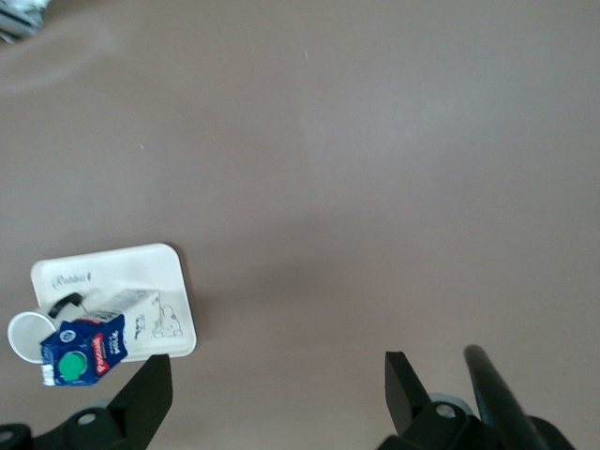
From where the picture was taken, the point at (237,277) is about 660 mm away.
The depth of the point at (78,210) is 676 mm.
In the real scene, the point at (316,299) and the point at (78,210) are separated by 475 mm, point to point.
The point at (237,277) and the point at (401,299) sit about 294 mm from each other.
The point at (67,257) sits 693 mm from the camera.
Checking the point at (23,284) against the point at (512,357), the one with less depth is the point at (512,357).
